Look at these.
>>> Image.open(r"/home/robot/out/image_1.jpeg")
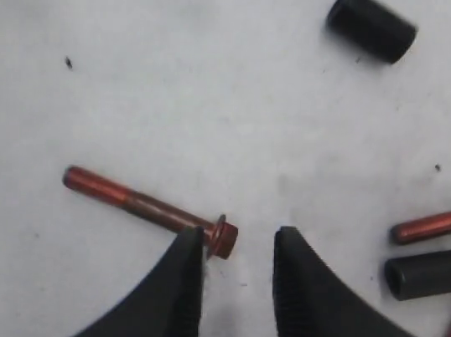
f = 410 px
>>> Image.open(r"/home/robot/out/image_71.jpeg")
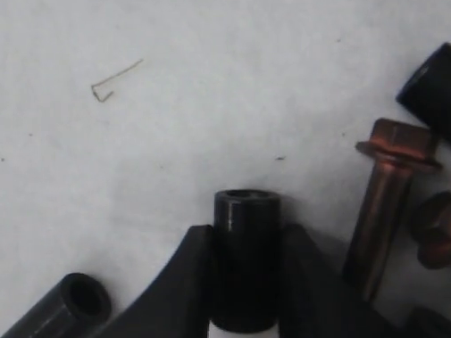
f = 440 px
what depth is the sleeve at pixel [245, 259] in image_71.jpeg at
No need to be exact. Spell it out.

one hundred six millimetres

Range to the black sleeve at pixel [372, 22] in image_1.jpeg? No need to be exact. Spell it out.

one hundred sixty-one millimetres

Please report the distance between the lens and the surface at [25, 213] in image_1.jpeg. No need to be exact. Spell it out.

one hundred seventy-six millimetres

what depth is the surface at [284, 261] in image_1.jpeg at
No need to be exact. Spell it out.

ninety-eight millimetres

